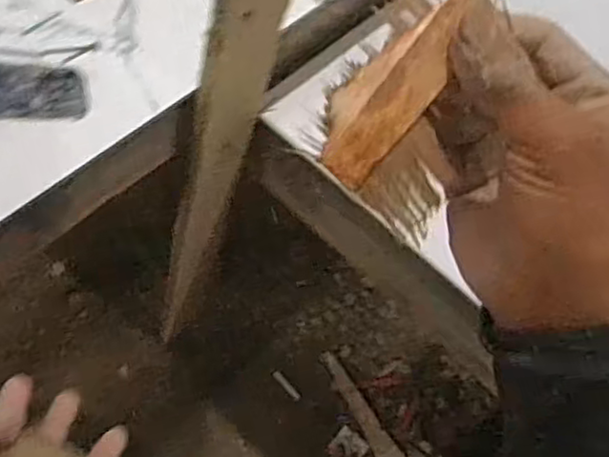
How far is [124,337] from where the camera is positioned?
1380mm

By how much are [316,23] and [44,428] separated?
52.6 centimetres

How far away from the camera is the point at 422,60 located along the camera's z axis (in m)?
0.274

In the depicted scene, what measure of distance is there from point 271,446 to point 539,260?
1.207m

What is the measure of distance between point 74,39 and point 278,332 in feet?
3.023

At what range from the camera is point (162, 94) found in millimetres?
644

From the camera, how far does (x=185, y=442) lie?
4.534 ft

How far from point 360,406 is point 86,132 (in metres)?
0.992

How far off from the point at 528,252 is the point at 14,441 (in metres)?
0.331

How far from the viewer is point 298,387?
1.435 m

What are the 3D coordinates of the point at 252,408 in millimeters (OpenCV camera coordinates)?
(-120, 387, 1419)

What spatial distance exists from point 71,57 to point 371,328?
3.205 ft

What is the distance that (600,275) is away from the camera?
0.903 feet

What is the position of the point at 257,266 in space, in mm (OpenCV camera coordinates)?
(-113, 85, 1452)

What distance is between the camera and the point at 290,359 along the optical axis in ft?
4.748

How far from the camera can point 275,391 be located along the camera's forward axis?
143.2 centimetres

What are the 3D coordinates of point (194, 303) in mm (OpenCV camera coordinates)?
(-248, 166, 1430)

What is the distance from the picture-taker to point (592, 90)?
0.290m
